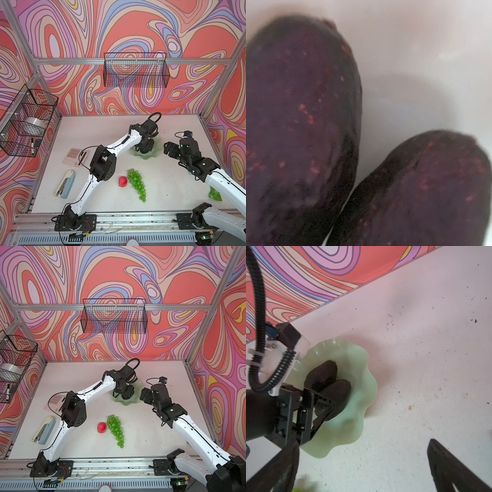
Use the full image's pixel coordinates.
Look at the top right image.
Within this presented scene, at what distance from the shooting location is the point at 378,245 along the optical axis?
94mm

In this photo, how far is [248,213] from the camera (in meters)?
0.092

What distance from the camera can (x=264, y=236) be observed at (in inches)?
3.68

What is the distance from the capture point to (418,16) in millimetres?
117

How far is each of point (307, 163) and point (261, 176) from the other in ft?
0.044

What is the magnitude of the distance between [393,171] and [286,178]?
34 millimetres

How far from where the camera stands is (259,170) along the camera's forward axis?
93mm

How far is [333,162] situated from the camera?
10.1cm

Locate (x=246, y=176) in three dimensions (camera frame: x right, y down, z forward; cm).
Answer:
(-3.5, 1.5, 9.3)

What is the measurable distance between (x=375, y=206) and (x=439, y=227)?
0.021 m

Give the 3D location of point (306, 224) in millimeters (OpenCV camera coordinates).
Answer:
(-19, 30, 99)

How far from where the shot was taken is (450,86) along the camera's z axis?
0.456 ft

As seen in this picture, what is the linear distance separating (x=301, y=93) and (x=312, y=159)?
1.9cm

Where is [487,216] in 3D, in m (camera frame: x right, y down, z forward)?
(0.040, 0.030, 0.102)

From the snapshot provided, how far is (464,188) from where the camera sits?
0.098 meters

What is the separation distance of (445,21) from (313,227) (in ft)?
0.265

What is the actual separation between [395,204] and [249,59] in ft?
0.203

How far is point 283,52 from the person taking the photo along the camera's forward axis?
10.3 centimetres
